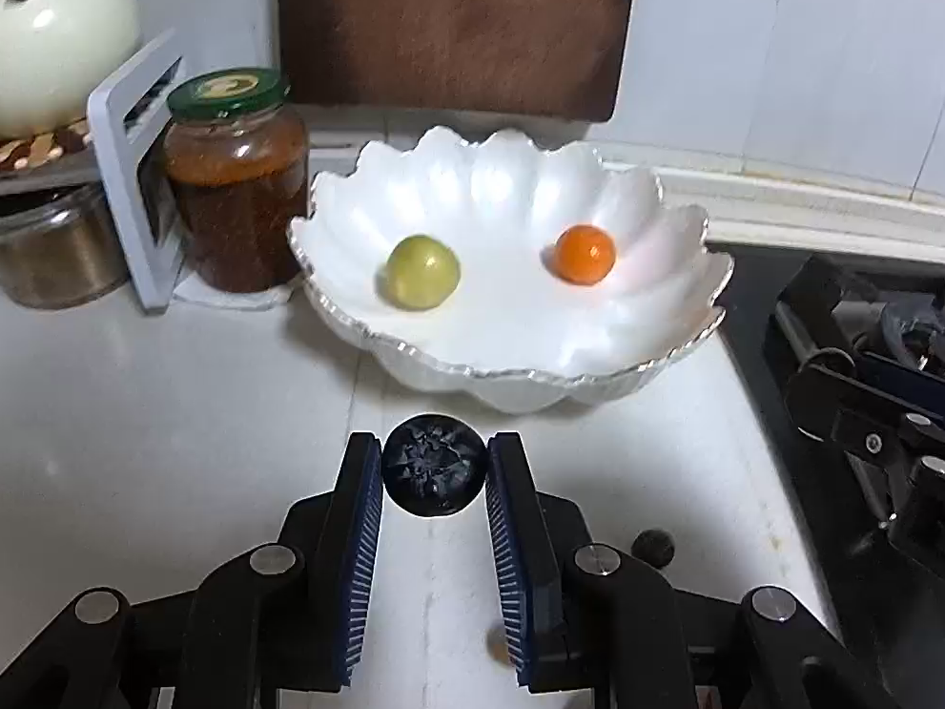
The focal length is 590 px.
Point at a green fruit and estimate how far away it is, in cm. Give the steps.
Pixel: (421, 278)
Edges: (405, 307), (438, 241)
Size in the image = √((438 - 405)² + (307 - 241)²) = 74 px
Real size ≈ 4.6 cm
Depth = focal length × real size / size in the image = 590 × 4.6 / 74 = 36.7 cm
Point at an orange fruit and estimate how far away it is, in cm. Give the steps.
Pixel: (585, 252)
Edges: (553, 254), (615, 254)
Size in the image = 615 - 553 = 62 px
Real size ≈ 4.4 cm
Depth = focal length × real size / size in the image = 590 × 4.4 / 62 = 41.9 cm
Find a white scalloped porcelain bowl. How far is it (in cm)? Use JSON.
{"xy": [522, 338], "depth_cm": 37.1}
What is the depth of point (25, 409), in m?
0.31
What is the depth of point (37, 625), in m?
0.21
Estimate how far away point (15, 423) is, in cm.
30.4
